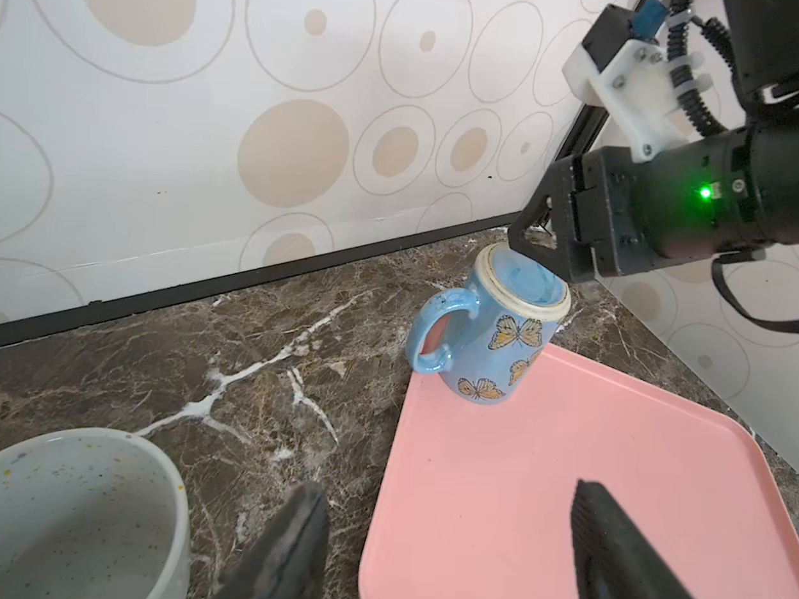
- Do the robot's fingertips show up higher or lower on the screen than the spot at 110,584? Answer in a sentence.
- The robot's fingertips are higher in the photo.
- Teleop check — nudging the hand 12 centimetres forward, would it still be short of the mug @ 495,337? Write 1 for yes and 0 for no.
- 1
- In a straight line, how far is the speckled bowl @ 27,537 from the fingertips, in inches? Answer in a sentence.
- The Euclidean distance from the gripper fingertips to the speckled bowl @ 27,537 is 9.3 inches.
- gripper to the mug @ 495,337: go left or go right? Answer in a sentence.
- Aligning the TCP with the mug @ 495,337 requires a shift to the right.
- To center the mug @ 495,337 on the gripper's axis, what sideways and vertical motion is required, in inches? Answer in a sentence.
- The gripper should go 1.5 inches to the right and 4.4 inches down.
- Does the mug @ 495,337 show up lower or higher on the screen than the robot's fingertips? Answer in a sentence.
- In the photo, the mug @ 495,337 appears higher than the robot's fingertips.
